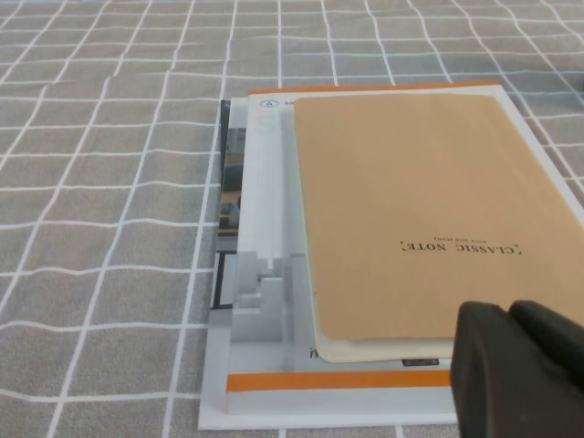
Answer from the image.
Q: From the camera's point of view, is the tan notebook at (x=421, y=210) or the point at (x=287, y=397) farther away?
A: the tan notebook at (x=421, y=210)
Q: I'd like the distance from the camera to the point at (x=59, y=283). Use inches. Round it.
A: around 12 in
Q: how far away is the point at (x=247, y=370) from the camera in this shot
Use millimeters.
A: around 235 mm
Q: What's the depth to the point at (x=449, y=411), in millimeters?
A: around 230 mm
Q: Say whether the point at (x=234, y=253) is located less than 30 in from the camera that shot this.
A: yep
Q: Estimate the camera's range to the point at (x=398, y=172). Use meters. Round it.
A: around 0.32 m
